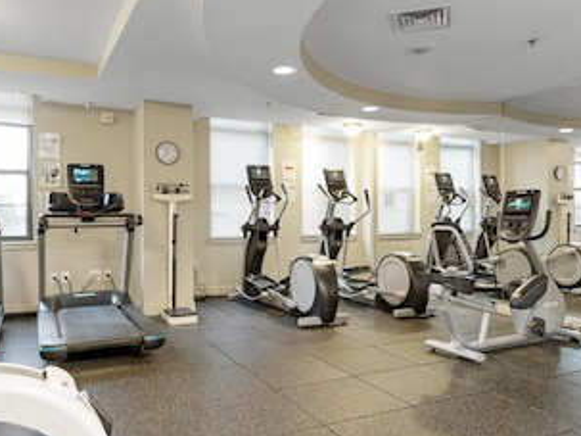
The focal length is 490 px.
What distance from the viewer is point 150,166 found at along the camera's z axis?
18.1 feet

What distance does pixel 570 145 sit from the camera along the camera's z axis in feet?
20.7

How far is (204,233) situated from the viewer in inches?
275

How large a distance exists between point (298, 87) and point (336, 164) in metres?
3.22

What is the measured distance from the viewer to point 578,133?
6297 millimetres

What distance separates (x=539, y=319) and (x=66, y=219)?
16.0 ft

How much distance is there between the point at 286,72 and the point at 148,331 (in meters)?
2.56

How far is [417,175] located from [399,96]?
275 cm

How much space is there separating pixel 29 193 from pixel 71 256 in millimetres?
888

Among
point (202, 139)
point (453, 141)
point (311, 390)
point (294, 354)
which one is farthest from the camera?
point (453, 141)

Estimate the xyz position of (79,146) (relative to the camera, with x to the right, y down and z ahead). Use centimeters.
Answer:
(-257, -85, 592)

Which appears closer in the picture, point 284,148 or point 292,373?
point 292,373

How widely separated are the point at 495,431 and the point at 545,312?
2.15 m

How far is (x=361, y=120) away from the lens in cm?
665

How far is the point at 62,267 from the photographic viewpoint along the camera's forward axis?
5.82 m

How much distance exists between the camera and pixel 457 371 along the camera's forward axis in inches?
147

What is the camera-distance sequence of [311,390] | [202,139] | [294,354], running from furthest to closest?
1. [202,139]
2. [294,354]
3. [311,390]

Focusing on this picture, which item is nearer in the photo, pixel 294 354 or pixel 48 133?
pixel 294 354

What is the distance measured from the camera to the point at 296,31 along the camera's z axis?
3.33 metres

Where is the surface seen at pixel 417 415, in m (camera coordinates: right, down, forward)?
(0.76, 1.19, 2.90)

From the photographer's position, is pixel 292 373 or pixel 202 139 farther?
pixel 202 139

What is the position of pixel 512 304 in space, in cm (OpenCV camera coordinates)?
(199, 78, 440)

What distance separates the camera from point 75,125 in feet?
19.3
